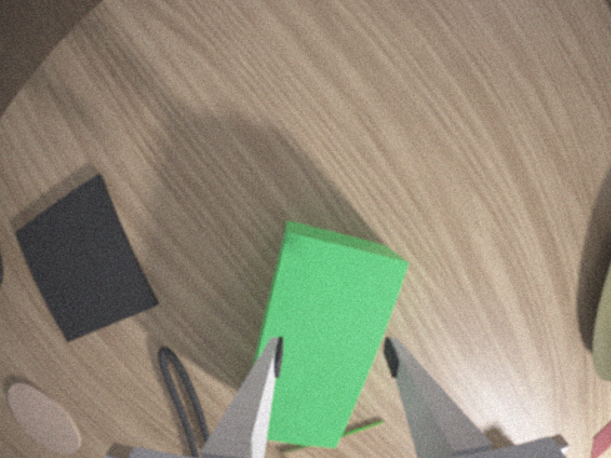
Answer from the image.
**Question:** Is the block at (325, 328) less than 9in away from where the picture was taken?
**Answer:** yes

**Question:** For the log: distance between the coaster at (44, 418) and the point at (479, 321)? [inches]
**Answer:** 15.4in

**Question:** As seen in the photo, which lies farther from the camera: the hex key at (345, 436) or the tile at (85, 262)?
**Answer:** the hex key

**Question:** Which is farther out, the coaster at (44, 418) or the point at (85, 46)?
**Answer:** the coaster at (44, 418)

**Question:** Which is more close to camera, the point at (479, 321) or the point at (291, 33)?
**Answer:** the point at (291, 33)

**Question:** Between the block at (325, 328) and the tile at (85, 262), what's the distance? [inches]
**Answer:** 6.2in

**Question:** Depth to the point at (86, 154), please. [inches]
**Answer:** 6.7in

